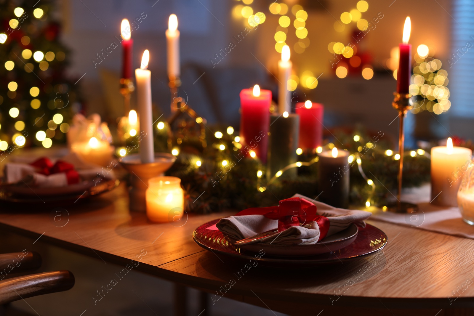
the folded cream napkin @ (292, 232) tip-to-tip length (centimetres)	23
the brass candlestick @ (402, 112) span (centimetres)	22
the dark ceramic plate @ (347, 253) end-to-end length (centimetres)	28
the brass candlestick @ (402, 112)-the dark ceramic plate @ (347, 253) closer to camera	dark ceramic plate
the red ribbon bow @ (291, 214) / the brass candlestick @ (402, 112) distance (centimetres)	34
